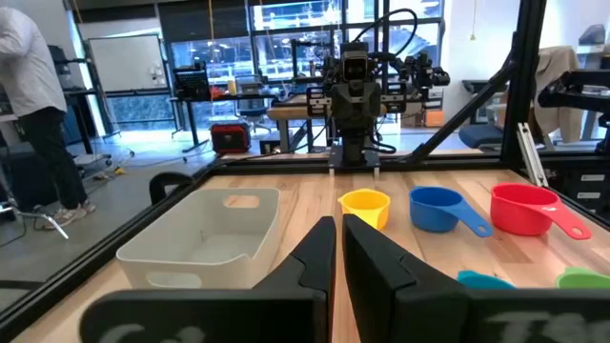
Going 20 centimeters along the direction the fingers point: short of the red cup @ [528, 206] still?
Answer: yep
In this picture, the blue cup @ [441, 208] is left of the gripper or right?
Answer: It's right for the blue cup @ [441, 208].
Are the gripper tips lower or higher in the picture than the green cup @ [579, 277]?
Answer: The gripper tips are higher in the picture.
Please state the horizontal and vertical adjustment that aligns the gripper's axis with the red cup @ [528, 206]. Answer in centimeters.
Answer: The alignment correction needed for the red cup @ [528, 206] in gripper coordinates is 28.6 centimeters right and 12.5 centimeters down.
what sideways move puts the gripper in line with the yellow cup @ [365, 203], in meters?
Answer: Roughly 0.085 meters right.
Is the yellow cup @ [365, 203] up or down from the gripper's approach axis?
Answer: Move down.
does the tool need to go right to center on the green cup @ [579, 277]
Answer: yep
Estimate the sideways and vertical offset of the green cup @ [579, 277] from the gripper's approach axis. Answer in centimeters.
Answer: Go 25.9 centimeters right and 14.4 centimeters down.
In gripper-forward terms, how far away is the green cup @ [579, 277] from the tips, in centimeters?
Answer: Something like 15.5 centimeters.
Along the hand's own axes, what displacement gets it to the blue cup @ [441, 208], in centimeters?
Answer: You'd move 18.0 centimeters right, 14.0 centimeters down and 30.2 centimeters forward.
